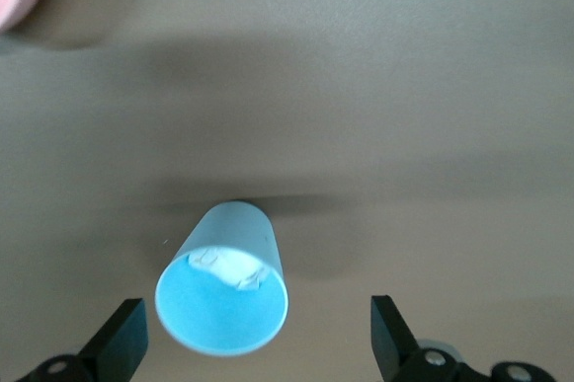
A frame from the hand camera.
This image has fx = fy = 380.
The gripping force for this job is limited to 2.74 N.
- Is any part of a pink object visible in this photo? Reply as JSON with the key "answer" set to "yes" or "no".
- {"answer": "yes"}
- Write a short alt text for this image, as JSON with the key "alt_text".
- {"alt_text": "A light blue cup with something white inside, on a plain grey surface, with two black gripper fingers at the bottom of the view."}
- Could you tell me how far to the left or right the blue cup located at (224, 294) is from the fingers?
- Left 3.2 centimetres.
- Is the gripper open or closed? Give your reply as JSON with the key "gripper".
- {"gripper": "open"}
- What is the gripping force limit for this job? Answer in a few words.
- 2.74 N
